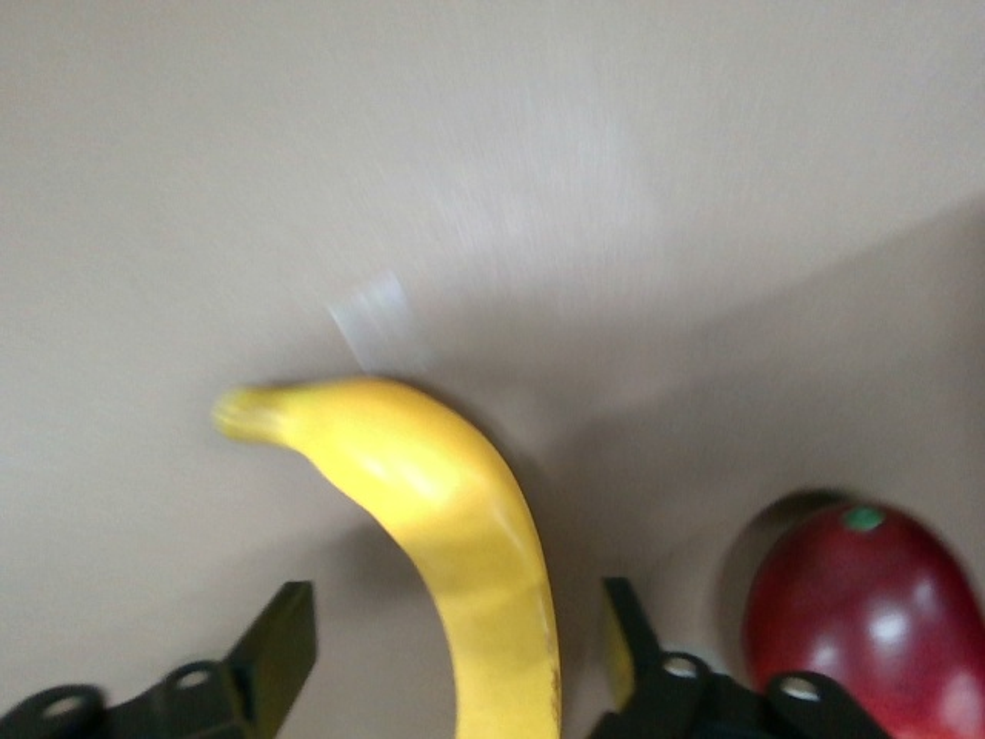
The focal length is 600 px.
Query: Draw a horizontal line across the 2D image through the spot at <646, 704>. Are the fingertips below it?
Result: no
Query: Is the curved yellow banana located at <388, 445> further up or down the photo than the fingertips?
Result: up
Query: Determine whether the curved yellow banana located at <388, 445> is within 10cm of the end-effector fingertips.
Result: yes
